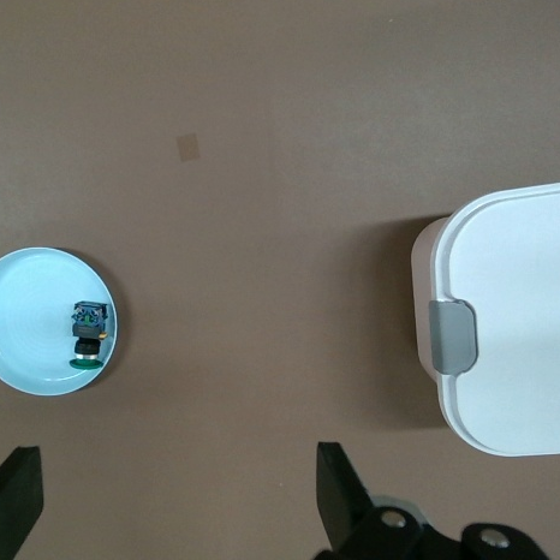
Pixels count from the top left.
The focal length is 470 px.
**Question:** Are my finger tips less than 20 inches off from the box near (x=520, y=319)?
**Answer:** Yes.

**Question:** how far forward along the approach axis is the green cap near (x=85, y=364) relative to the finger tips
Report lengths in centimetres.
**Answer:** Approx. 38.0 centimetres.

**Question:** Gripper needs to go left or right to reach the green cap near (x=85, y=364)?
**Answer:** Left.

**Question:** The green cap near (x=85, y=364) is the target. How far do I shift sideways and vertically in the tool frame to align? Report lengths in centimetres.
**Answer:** Left 13.9 centimetres, down 7.5 centimetres.

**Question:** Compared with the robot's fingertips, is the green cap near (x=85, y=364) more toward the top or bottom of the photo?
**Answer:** Top.

